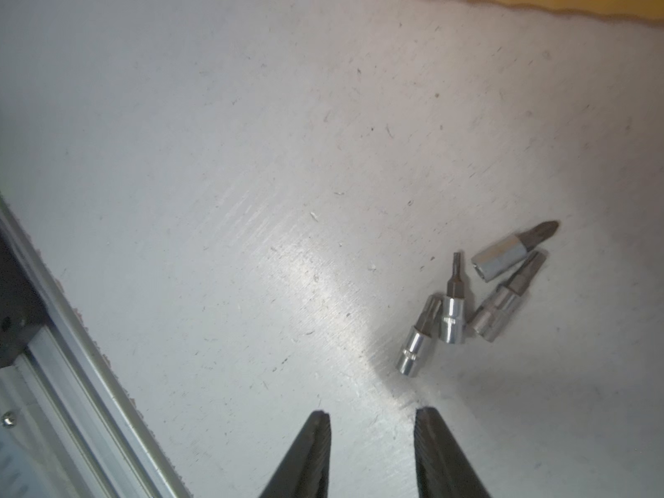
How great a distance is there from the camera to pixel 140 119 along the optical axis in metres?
0.15

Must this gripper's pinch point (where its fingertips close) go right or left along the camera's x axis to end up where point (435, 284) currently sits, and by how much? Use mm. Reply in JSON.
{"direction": "right", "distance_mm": 34}

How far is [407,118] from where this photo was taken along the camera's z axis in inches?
4.57

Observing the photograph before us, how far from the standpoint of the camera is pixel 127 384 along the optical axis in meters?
0.17

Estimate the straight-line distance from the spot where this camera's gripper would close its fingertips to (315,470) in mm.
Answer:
25

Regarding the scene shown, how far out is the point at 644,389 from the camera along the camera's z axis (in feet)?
0.32

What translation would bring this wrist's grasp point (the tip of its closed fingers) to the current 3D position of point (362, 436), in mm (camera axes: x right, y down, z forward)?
(5, 27, 32)

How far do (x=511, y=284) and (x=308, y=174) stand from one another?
9.4 centimetres

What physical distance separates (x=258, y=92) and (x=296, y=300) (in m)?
0.09

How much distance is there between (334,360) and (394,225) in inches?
2.50

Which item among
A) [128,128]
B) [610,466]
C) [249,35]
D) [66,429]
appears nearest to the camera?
[610,466]

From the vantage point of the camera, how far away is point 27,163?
0.18m

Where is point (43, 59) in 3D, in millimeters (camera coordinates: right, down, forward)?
(-165, -101, 171)

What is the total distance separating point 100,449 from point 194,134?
185mm

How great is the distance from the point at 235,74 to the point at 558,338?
175 millimetres

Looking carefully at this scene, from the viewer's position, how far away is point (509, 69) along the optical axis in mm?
105

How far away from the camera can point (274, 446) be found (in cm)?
13.9

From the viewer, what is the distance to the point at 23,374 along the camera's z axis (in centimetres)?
18.7

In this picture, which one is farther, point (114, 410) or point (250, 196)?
point (114, 410)

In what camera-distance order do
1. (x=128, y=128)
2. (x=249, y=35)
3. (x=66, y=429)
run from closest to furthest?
1. (x=249, y=35)
2. (x=128, y=128)
3. (x=66, y=429)

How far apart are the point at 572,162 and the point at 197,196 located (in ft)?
0.54

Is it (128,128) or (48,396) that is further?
(48,396)

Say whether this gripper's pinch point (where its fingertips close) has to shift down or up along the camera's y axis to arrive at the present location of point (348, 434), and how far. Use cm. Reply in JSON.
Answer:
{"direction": "down", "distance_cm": 2.7}

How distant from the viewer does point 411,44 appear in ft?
0.38

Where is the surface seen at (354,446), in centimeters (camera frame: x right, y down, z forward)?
(1.1, 8.5, 12.6)

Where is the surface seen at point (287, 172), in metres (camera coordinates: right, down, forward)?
(-0.020, -0.033, 0.131)

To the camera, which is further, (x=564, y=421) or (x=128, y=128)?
(x=128, y=128)
